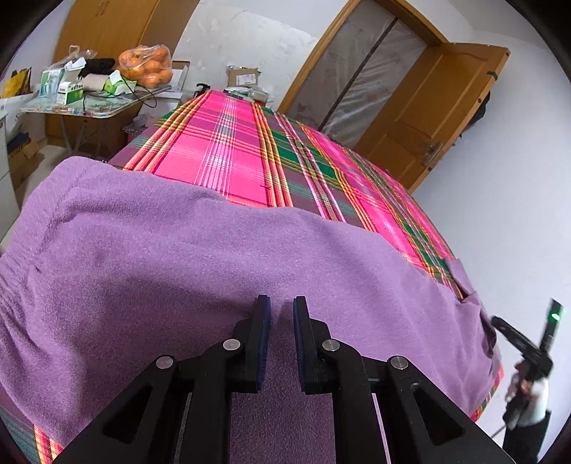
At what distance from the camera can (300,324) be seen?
9.1cm

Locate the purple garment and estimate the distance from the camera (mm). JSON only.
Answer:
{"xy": [186, 257], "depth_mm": 108}

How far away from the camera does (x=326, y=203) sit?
0.273 m

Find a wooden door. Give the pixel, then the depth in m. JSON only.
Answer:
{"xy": [435, 107], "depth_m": 0.958}

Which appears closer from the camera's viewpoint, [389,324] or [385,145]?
[389,324]

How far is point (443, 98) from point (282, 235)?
1581 mm

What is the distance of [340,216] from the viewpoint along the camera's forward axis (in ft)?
0.879

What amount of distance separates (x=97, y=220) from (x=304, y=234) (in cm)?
14.1

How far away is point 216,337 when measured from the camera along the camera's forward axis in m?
0.097

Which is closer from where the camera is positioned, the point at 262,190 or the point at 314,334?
the point at 314,334

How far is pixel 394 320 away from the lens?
0.154 m

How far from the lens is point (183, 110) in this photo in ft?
0.911

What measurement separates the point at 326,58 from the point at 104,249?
6.703ft

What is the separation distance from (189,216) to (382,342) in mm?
158

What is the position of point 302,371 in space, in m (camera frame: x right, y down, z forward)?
(0.006, 0.043, 0.066)

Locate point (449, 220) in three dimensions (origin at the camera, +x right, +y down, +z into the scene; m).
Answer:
(0.987, -0.147, 1.030)

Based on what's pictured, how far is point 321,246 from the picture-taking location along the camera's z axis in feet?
0.551

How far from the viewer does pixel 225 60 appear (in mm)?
1125

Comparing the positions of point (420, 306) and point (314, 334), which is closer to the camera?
point (314, 334)
